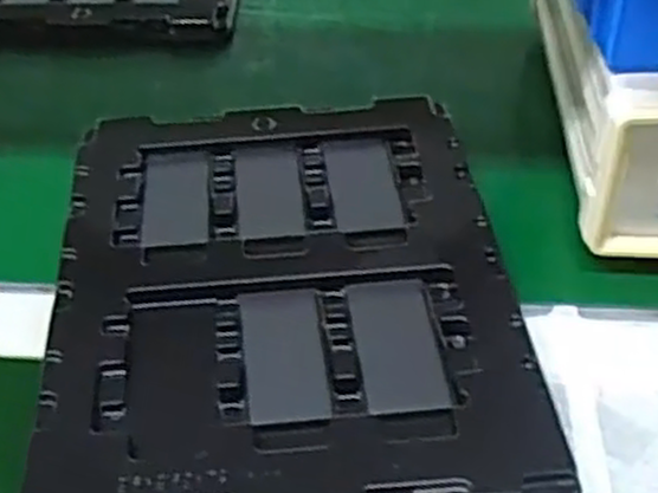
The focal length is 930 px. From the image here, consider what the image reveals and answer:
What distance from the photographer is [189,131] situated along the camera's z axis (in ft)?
1.808

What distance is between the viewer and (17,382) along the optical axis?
0.420m

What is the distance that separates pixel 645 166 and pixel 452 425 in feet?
0.539

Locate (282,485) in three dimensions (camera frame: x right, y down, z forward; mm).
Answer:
(-19, 94, 372)

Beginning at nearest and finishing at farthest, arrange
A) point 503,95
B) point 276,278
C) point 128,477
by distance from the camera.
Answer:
point 128,477 → point 276,278 → point 503,95

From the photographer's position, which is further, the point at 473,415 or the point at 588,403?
the point at 588,403

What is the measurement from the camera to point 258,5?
2.302 feet

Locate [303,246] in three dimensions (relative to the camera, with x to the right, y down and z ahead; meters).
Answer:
(-0.013, 0.000, 0.481)

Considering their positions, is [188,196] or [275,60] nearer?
[188,196]

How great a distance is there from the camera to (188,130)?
1.806ft

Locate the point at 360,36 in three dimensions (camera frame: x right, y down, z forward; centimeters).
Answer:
(2.2, -15.3, 67.4)

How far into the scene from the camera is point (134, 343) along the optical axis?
435 mm

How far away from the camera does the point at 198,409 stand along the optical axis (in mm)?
406

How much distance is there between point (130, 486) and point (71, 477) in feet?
0.082

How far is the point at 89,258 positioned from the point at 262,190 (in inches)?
4.01

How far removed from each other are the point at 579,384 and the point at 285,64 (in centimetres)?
31.7

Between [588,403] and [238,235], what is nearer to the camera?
[588,403]

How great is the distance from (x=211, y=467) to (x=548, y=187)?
310 millimetres

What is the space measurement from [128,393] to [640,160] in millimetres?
264

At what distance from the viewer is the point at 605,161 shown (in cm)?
45.1

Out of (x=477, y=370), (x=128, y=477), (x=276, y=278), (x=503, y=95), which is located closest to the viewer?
(x=128, y=477)

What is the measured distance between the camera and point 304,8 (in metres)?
0.702

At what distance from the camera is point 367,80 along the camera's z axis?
0.631 m
